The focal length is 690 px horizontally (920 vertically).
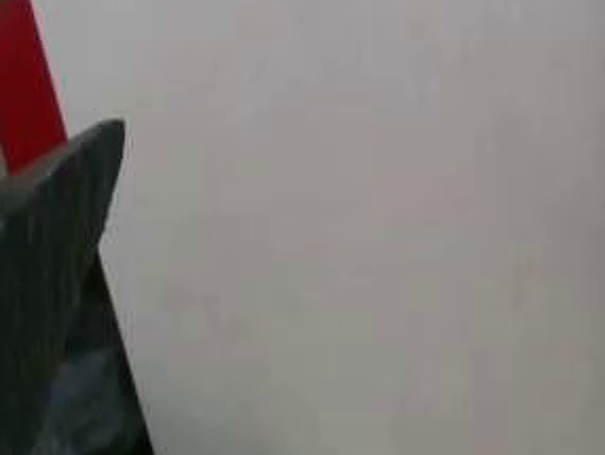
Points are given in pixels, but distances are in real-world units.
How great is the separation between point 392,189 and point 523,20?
135 mm

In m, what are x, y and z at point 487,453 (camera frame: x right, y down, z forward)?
(0.155, 0.141, 0.579)

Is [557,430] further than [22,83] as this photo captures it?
No

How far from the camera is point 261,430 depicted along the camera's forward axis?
0.62 m

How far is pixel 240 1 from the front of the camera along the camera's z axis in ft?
1.64

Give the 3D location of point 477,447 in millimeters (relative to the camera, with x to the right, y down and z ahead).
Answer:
(147, 137, 579)

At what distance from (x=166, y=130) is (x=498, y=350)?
29.4 centimetres

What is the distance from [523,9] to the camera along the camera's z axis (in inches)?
18.16

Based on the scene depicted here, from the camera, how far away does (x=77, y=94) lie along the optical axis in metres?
0.55

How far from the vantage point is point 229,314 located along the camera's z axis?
0.59 meters

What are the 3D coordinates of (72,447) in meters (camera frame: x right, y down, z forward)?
(-0.172, 0.123, 0.537)

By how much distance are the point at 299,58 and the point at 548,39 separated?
0.18 metres

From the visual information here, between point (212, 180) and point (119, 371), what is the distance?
0.17 meters

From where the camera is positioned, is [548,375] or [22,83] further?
[22,83]

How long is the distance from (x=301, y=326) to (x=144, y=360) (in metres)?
0.14

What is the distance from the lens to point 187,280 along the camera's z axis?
0.58m

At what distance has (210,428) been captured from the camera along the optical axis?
0.63 meters

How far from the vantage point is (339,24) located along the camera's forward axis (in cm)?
49.0

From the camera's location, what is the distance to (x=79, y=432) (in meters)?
0.59

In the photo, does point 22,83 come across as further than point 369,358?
Yes

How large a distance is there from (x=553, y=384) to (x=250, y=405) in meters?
0.25
